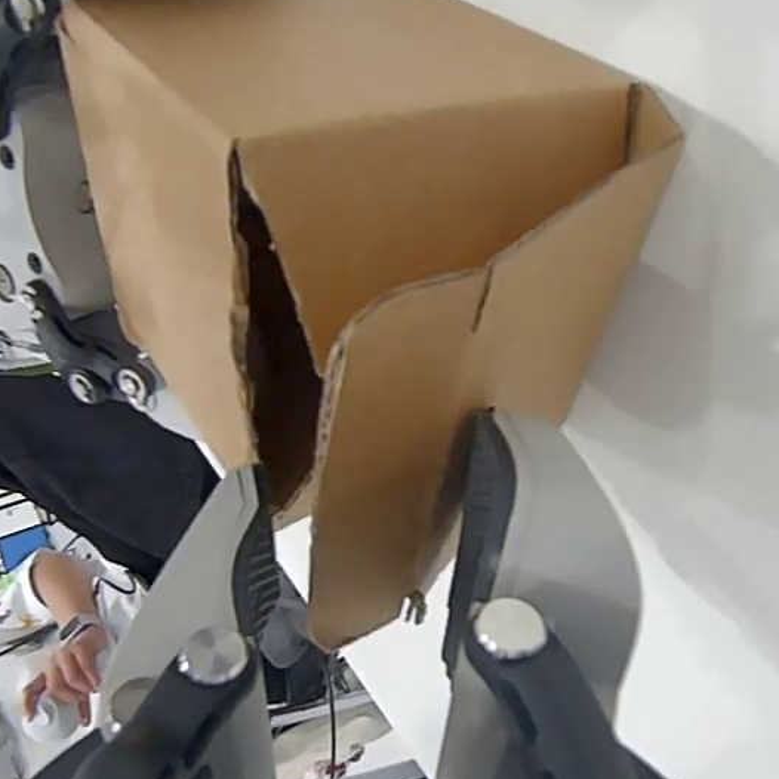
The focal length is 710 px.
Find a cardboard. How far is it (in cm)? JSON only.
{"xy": [378, 211], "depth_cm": 11.0}
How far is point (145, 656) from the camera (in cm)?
9.5
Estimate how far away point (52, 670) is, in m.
0.905
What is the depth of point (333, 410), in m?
0.104
